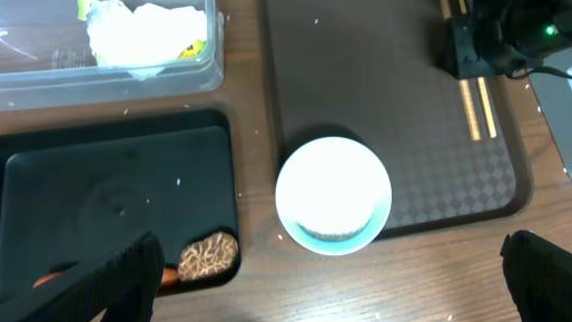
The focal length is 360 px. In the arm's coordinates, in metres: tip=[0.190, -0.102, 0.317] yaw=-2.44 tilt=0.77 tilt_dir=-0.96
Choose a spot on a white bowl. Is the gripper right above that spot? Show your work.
White bowl: at (334, 188)
Going straight down, the gripper lands at: (308, 243)
Gap right in the picture ≈ 0.028 m
Gap up in the picture ≈ 0.059 m
Picture right, in the arm's axes = (cos(yaw), sin(yaw)) = (cos(-2.44), sin(-2.44)) = (-0.764, -0.645)
Picture up, in the arm's axes = (-sin(yaw), cos(yaw)) = (0.645, -0.764)
Move = gap right · picture right + gap up · picture up = 0.028 · (-0.764, -0.645) + 0.059 · (0.645, -0.764) = (0.017, -0.063) m
Goal = tip + move = (0.190, -0.102) + (0.017, -0.063) = (0.207, -0.165) m
Distance to move = √(0.017² + (-0.063)²) = 0.065 m
Lined up (within 0.02 m)? 0.065 ≥ 0.02, so no
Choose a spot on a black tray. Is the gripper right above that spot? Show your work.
Black tray: at (351, 10)
Going straight down, the gripper lands at: (308, 243)
Gap right in the picture ≈ 0.048 m
Gap up in the picture ≈ 0.301 m
Picture right, in the arm's axes = (cos(yaw), sin(yaw)) = (cos(-2.44), sin(-2.44)) = (-0.764, -0.645)
Picture up, in the arm's axes = (-sin(yaw), cos(yaw)) = (0.645, -0.764)
Move = gap right · picture right + gap up · picture up = 0.048 · (-0.764, -0.645) + 0.301 · (0.645, -0.764) = (0.157, -0.261) m
Goal = tip + move = (0.190, -0.102) + (0.157, -0.261) = (0.347, -0.363) m
Distance to move = √(0.157² + (-0.261)²) = 0.305 m
Lined up (within 0.02 m)? 0.305 ≥ 0.02, so no
